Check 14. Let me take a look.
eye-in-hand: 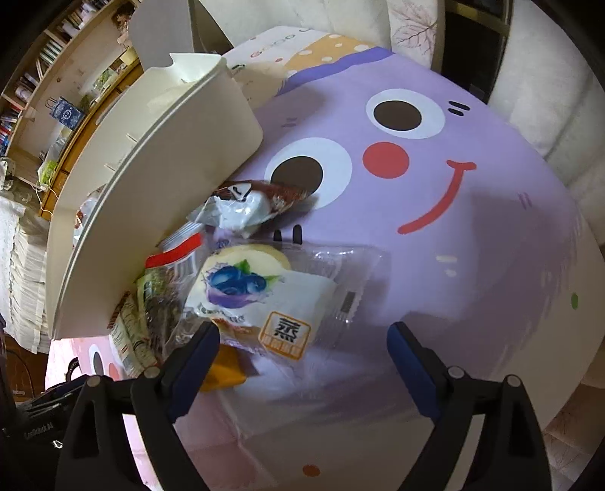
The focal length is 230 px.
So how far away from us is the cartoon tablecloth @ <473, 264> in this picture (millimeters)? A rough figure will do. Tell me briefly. About 112mm.
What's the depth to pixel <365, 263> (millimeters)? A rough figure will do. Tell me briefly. 133mm, roughly.
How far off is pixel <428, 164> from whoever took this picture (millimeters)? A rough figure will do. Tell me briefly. Approximately 133mm.
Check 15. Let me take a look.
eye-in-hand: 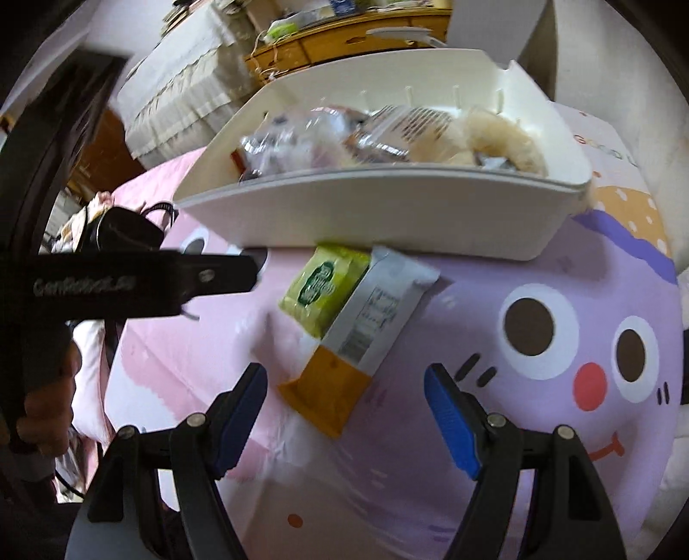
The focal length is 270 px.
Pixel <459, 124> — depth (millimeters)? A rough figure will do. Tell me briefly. 190mm or so.
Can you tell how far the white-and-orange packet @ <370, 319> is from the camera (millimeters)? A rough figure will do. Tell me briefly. Around 163mm.
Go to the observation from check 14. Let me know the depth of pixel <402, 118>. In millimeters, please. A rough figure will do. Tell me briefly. 147mm.
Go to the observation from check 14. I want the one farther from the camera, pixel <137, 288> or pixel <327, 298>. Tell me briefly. It would be pixel <137, 288>.
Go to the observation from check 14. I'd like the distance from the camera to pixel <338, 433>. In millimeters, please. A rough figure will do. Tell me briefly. The camera is 113mm from pixel <338, 433>.
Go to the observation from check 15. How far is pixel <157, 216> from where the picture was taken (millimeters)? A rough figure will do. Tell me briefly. It's roughly 660mm from the lens.
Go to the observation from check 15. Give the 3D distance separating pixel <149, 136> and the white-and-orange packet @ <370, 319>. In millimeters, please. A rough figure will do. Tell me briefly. Around 2287mm, point to point.
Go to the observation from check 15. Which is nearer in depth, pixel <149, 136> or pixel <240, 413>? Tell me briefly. Pretty sure it's pixel <240, 413>.
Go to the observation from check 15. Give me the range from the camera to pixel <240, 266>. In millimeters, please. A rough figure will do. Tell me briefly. The depth is 119mm.
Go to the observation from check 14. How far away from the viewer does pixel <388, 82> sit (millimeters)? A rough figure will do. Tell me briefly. Pixel <388, 82> sits about 159mm away.
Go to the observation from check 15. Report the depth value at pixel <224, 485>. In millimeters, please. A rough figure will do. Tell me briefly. 162mm.
